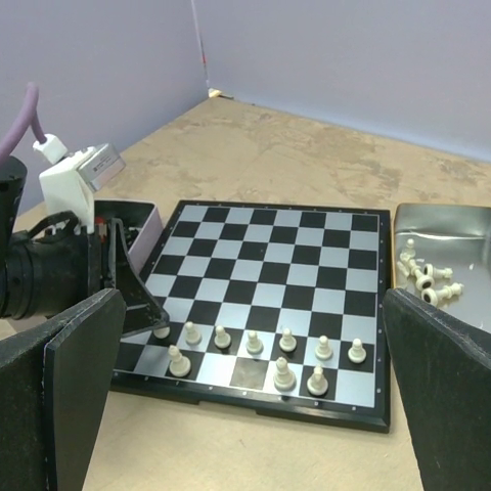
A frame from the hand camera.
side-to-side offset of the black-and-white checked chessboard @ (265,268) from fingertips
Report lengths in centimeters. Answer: About 1.1 cm to the right.
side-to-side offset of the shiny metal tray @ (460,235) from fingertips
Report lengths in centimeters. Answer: About 24.2 cm to the right.
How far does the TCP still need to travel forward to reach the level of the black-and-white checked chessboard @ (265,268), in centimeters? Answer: Around 21.7 cm to go.
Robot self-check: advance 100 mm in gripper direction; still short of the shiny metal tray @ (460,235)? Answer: yes
